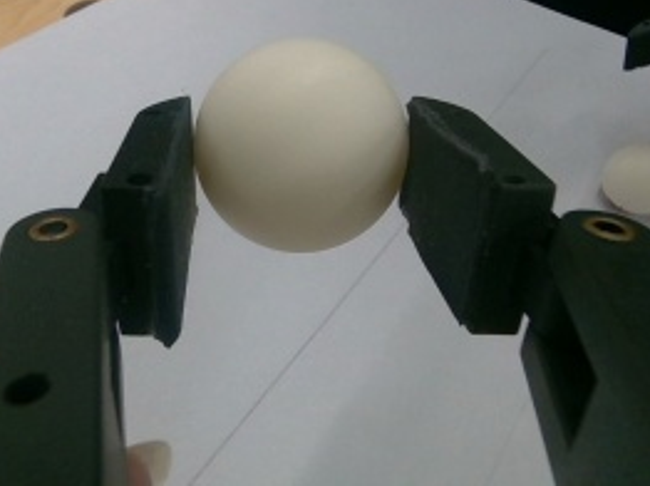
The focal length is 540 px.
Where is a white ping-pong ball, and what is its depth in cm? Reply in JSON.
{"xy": [643, 174], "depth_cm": 29.2}
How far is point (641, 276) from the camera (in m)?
0.07
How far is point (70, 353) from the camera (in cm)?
5.6
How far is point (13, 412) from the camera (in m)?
0.05
